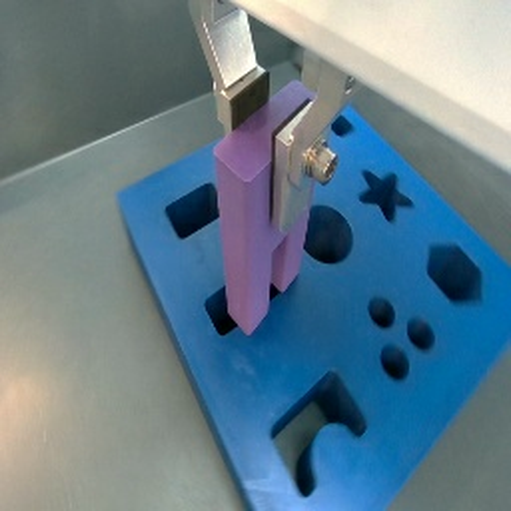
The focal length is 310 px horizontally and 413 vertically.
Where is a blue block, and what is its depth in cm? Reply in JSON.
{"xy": [396, 312], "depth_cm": 21.3}
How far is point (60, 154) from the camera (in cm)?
32.7
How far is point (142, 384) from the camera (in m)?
0.228
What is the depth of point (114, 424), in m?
0.215
